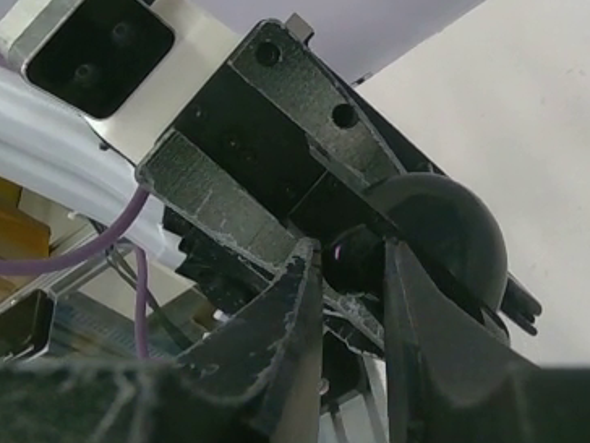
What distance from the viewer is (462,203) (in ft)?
0.48

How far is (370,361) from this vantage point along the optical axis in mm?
490

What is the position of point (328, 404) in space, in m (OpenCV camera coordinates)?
(0.026, 0.139, 0.491)

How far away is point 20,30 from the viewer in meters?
0.20

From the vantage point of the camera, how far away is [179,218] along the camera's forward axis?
0.37m

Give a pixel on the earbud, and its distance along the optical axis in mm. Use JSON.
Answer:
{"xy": [357, 255], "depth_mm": 145}

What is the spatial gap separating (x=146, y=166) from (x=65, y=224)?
2.429 ft

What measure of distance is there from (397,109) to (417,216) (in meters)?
0.49

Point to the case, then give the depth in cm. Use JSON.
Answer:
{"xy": [444, 231], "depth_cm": 14.6}

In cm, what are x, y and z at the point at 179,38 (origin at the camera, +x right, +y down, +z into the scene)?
(-4.0, -6.4, 22.2)

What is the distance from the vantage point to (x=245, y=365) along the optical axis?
0.259 feet

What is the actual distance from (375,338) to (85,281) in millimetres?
741

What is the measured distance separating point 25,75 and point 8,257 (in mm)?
703

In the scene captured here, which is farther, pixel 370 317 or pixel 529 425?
pixel 370 317

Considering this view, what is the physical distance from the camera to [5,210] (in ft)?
2.84

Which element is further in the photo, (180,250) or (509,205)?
(509,205)

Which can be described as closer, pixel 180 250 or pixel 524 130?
pixel 180 250

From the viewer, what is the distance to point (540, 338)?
1.355ft

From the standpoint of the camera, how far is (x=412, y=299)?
0.10m
